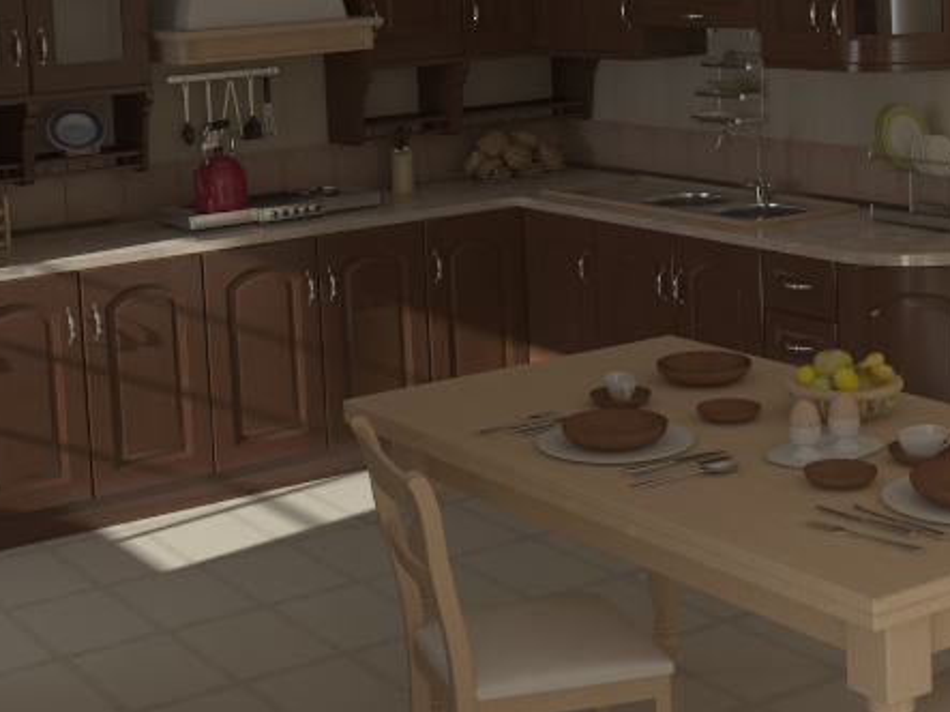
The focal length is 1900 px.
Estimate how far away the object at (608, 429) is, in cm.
362.6
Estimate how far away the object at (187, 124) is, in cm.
646.4
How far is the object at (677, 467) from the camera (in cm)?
345.4
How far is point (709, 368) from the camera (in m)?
4.067
